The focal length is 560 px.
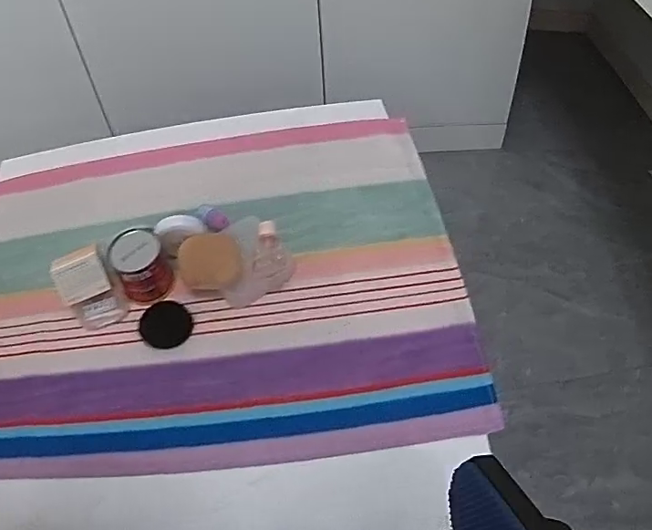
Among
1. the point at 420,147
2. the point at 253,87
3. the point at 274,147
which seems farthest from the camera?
the point at 420,147

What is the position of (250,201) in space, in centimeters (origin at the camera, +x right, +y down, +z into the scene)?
(-8.5, -7.3, 63.7)

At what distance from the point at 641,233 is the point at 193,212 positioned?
1066mm

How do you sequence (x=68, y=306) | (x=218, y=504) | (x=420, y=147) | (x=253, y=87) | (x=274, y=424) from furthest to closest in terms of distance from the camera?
(x=420, y=147), (x=253, y=87), (x=68, y=306), (x=274, y=424), (x=218, y=504)

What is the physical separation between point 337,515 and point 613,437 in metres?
0.723

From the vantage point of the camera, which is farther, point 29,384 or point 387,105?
point 387,105

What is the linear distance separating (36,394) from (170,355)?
144 millimetres

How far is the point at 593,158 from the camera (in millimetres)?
1321

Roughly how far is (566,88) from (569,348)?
83.9 cm

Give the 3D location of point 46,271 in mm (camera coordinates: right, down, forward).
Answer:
(-313, 5, 581)

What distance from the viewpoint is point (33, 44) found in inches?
36.06

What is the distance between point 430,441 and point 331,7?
80.6 cm

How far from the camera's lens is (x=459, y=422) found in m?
0.486

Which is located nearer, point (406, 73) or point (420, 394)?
point (420, 394)

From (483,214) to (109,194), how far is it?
83.3 centimetres

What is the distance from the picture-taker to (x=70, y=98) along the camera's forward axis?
1.038 m

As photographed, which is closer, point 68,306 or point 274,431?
point 274,431

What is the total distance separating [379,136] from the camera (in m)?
0.697

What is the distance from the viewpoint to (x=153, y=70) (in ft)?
3.373

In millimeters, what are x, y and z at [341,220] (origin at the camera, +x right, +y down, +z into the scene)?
(18, -49, 619)

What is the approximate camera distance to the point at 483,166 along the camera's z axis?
1295 mm

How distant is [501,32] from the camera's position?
3.439ft

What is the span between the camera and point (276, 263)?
567mm
